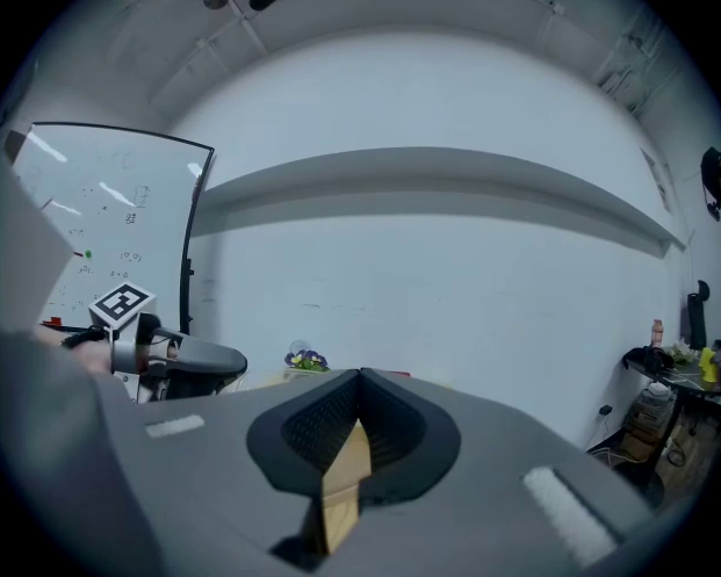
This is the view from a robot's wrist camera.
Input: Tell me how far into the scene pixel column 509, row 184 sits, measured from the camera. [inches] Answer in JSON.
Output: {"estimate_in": 18.6}
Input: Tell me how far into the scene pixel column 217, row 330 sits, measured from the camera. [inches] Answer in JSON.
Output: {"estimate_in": 28.3}
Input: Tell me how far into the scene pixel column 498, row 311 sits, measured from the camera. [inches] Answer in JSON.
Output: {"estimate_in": 19.2}
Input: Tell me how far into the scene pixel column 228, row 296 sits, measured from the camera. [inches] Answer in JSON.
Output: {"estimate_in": 27.8}
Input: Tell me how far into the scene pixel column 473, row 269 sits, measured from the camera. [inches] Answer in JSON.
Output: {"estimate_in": 20.1}
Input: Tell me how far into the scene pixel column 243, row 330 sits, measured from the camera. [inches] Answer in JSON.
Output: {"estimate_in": 26.8}
